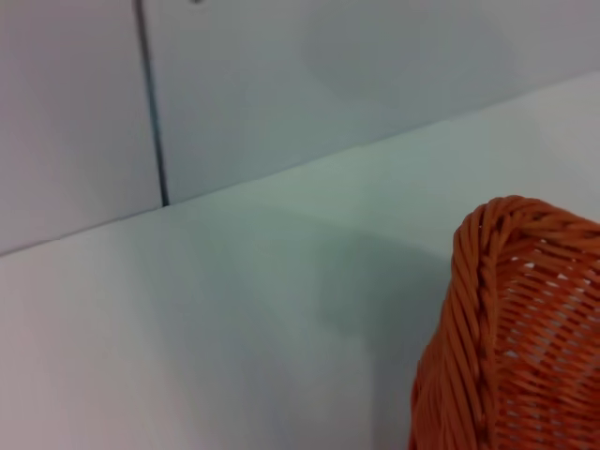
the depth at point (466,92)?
39.9 cm, roughly.
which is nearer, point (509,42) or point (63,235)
That would be point (63,235).
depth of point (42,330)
I'd estimate 29.3 cm.
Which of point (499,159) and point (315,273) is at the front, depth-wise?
It's point (315,273).
